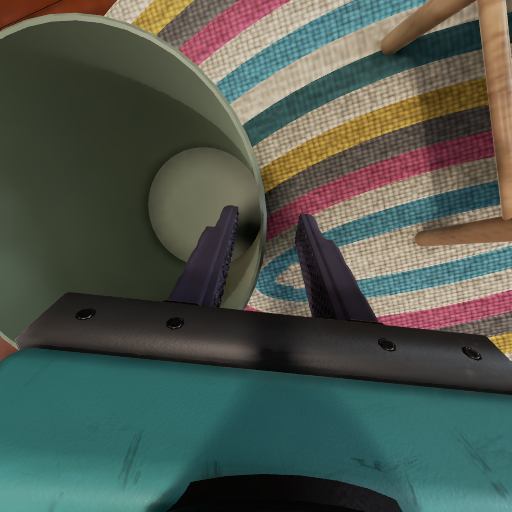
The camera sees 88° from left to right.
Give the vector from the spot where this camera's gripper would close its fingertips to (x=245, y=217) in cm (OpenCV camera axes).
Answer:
(-2.8, -4.4, 26.9)

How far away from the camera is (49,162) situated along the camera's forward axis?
281 millimetres

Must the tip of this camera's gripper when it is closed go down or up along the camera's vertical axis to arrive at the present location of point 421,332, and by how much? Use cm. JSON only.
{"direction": "down", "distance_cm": 4.7}

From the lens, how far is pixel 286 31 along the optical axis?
0.417 m

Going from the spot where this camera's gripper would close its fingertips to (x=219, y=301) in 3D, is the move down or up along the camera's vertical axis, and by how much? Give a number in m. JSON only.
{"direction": "down", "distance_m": 0.046}

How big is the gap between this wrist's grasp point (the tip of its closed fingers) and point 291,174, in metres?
0.284

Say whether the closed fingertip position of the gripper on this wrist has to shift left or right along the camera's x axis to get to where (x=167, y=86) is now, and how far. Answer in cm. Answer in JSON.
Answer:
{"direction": "left", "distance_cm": 8.8}

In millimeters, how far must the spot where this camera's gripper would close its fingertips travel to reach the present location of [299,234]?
28

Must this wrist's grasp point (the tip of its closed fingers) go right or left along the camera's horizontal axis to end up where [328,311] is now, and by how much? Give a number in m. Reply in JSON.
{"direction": "right", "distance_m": 0.020}

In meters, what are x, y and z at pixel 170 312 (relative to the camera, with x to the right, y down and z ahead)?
(-0.024, 0.016, 0.076)

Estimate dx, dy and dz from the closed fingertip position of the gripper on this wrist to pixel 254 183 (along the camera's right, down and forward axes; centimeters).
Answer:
(-1.1, -10.2, 25.6)

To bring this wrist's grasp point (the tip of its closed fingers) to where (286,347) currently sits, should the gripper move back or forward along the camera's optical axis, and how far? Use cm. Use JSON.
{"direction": "back", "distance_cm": 13.8}

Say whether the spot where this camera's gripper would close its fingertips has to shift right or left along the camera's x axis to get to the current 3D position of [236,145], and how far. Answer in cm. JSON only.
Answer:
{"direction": "left", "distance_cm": 3.1}

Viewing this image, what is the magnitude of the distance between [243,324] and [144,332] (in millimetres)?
26

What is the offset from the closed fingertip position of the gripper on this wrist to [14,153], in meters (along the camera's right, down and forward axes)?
(-0.232, -0.070, 0.039)

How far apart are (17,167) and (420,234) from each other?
539 mm

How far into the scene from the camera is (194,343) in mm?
67

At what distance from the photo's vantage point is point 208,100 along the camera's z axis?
0.684 ft

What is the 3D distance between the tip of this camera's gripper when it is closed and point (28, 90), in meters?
0.223

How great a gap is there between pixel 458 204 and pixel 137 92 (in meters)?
0.492
